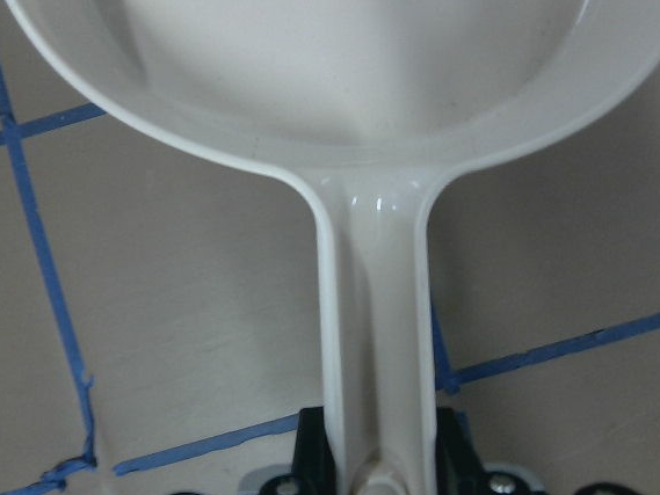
**What's the camera's distance to the spot at 64,100? (Unit: inches)**
13.4 inches.

**From the camera, how far is the spot at 243,128? (Unit: inches)**
8.1 inches.

**Measured from the camera, is the spot at 211,378 farther than the spot at 187,104? Return a boolean.**
True

**For the spot at 590,73 and the spot at 227,233, which is farther from the camera?**
The spot at 227,233.

**Estimate the distance from the camera to the spot at 639,278. (Unit: inches)**
13.2 inches.

**Could you work out the distance between the spot at 243,128 and the spot at 639,278? (Unit: inches)**
10.7 inches.

**Say how far the spot at 64,100 is from the spot at 187,104. (Unit: inches)**
7.3 inches.

**How far would I have to move to get from the spot at 590,73 to the spot at 227,233 in a straight line? (Unit: inches)**
9.0 inches.

